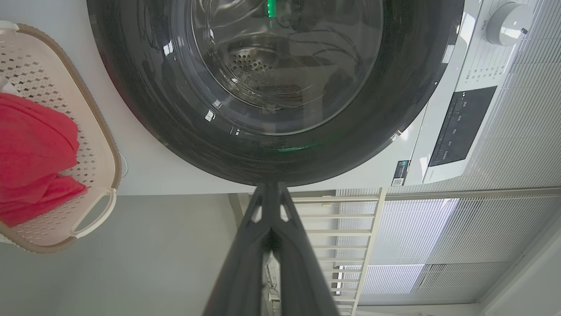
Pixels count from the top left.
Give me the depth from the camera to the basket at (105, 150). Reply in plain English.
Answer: The depth is 466 millimeters.
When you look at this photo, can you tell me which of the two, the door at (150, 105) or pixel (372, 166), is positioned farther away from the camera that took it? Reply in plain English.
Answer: Farther: pixel (372, 166)
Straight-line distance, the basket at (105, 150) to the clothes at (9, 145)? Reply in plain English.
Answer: The distance is about 167 millimeters.
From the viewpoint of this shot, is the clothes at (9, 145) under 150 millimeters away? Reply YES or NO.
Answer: NO.
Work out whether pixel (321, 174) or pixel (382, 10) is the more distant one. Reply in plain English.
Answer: Pixel (321, 174), I'd say.
